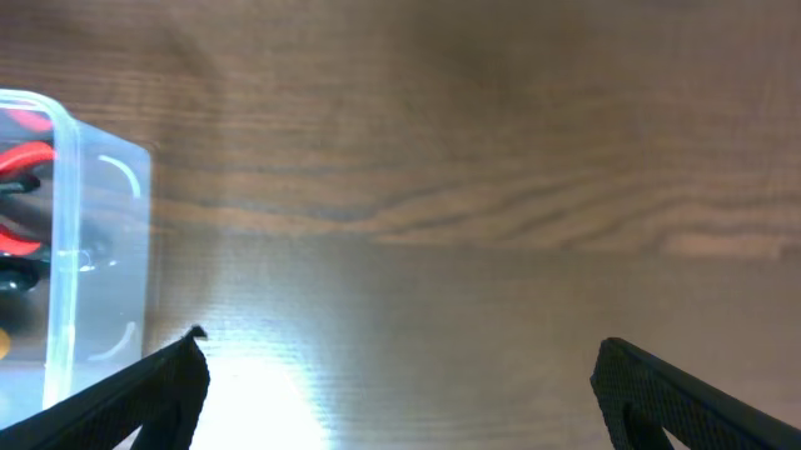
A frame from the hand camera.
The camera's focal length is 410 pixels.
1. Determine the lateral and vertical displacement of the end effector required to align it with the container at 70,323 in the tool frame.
In the gripper frame, pointing the fingers straight at the container at 70,323 calls for a shift of 162 mm left and 56 mm down.
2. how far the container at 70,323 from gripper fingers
The Euclidean distance from the gripper fingertips to the container at 70,323 is 192 mm.
